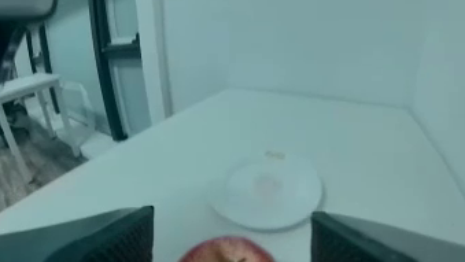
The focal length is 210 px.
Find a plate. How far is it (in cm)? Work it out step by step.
Position in the image: (266, 189)
Edges: (211, 193), (323, 193)
Span in pixels = 323 − 211 = 112 px
Actual span ≈ 15.0 cm
Distance from the camera = focal length × actual span / span in pixels = 210 × 15.0 / 112 = 28.1 cm
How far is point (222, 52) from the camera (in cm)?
74.4
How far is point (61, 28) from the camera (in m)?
1.878
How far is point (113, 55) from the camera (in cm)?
149.3
